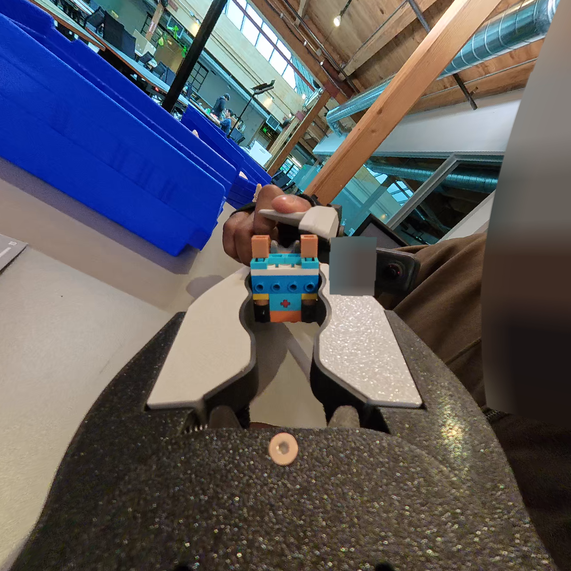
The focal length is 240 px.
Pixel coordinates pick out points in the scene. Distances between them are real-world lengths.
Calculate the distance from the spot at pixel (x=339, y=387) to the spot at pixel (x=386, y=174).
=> The vector from the spot at pixel (x=339, y=387) to the spot at pixel (x=386, y=174) has a length of 568.0 centimetres.
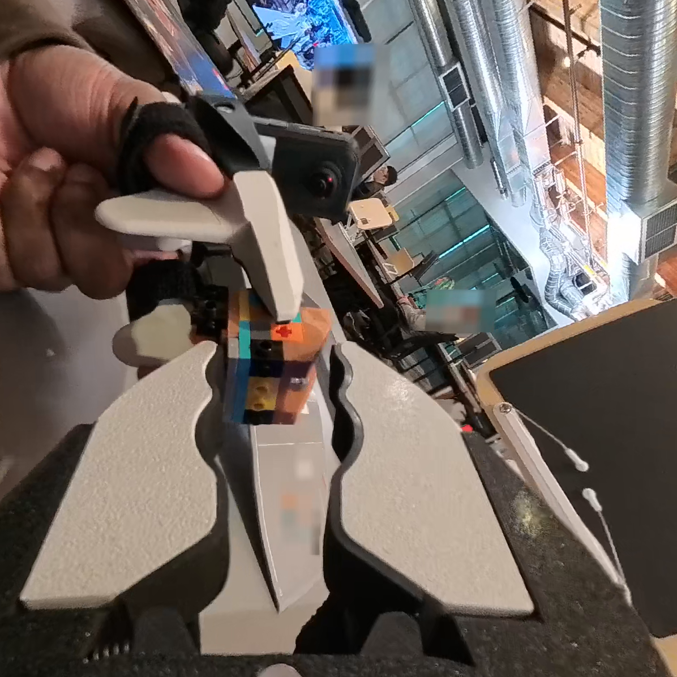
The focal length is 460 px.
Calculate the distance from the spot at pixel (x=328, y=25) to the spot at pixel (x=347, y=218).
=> The vector from the spot at pixel (x=328, y=25) to the spot at pixel (x=347, y=218) has a length of 288.2 centimetres.
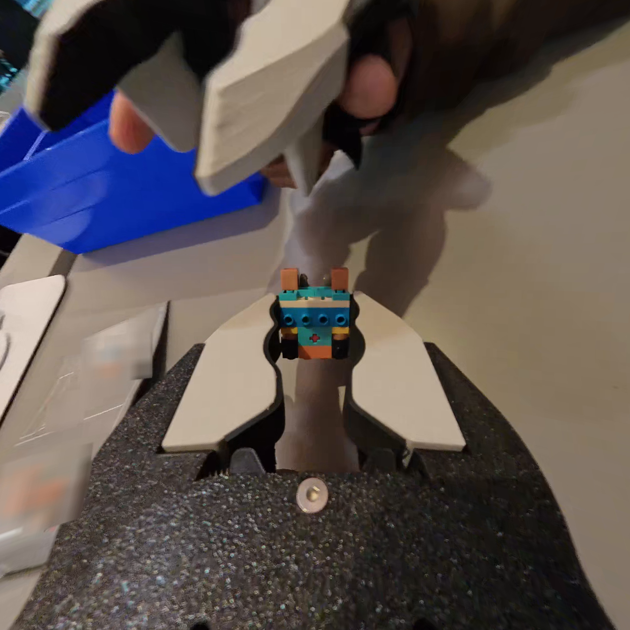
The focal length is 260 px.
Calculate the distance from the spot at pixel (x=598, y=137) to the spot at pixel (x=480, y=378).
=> The vector from the spot at pixel (x=598, y=137) to the spot at pixel (x=480, y=378) has a length of 16.7 centimetres.
